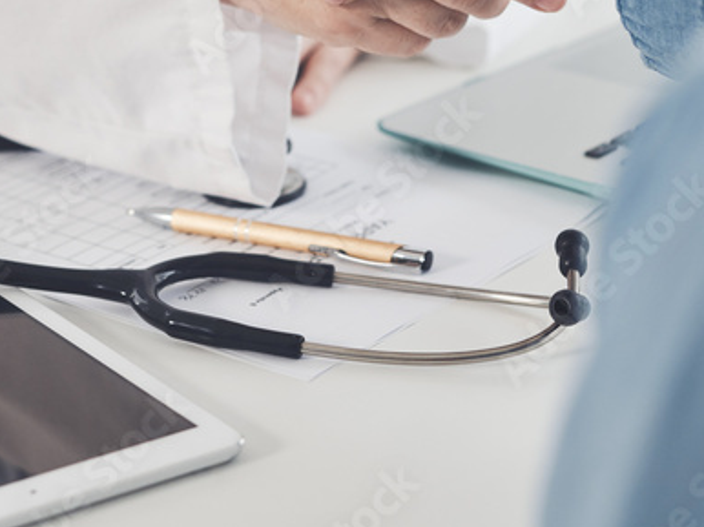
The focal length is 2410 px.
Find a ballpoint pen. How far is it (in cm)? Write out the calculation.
Pixel: (285, 237)
Endpoints: (128, 212), (431, 263)
Size in the image = sqrt((431 - 128)^2 + (263 - 212)^2) = 307 px
Physical size ≈ 13.1 cm
Depth = focal length * physical size / size in the image = 2410 * 13.1 / 307 = 102.8 cm
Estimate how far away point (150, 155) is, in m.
1.13
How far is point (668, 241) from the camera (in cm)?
63.1
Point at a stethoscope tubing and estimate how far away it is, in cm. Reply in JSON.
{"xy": [103, 279], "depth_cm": 98.9}
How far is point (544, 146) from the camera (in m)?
1.14
